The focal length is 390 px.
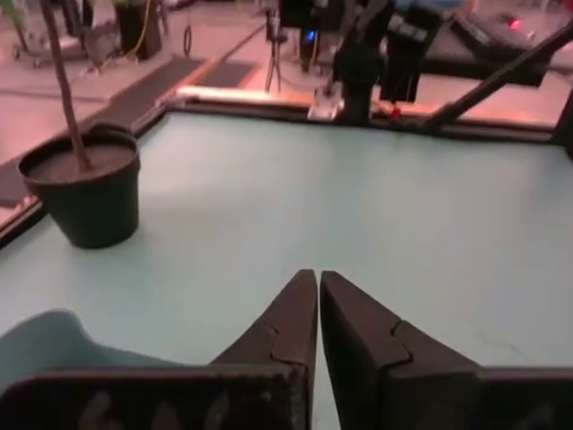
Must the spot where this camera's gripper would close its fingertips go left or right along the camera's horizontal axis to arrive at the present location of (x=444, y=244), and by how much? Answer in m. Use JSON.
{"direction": "right", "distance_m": 0.189}

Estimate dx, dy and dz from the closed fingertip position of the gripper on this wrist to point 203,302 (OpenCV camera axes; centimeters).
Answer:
(-9.5, 7.1, 28.9)

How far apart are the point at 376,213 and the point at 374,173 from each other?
4.21 inches

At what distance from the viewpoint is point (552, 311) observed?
0.411 meters

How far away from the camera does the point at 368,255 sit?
45.5 cm

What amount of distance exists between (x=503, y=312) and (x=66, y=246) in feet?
1.638

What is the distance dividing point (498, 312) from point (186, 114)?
0.640 metres

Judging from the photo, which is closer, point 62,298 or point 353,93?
point 62,298

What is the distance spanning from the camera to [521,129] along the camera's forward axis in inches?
28.65

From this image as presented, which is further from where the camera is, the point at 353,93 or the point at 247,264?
the point at 353,93

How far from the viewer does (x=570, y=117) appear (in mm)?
655

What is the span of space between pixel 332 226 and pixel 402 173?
19.1cm

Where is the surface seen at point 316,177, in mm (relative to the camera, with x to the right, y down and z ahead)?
(46, -57, 588)

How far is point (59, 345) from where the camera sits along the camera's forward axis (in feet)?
0.927

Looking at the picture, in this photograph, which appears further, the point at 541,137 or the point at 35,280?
the point at 541,137

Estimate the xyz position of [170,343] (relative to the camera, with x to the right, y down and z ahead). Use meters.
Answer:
(-0.109, 0.120, 0.358)

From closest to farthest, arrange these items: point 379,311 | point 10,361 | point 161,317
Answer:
point 379,311, point 10,361, point 161,317

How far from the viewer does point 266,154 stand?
0.647 meters

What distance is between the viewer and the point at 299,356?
60 millimetres

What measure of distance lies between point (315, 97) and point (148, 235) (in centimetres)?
45.6

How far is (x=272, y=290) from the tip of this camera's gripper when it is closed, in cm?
30.9

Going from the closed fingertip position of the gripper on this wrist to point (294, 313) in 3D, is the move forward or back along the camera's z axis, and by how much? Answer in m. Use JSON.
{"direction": "back", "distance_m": 0.033}

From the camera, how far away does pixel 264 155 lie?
0.643 m

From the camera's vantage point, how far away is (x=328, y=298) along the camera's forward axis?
8.8 centimetres

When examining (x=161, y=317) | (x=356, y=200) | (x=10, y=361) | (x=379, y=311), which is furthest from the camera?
(x=356, y=200)

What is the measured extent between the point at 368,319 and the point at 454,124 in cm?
74.3

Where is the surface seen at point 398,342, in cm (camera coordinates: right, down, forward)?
(1.9, 2.2, 6.6)
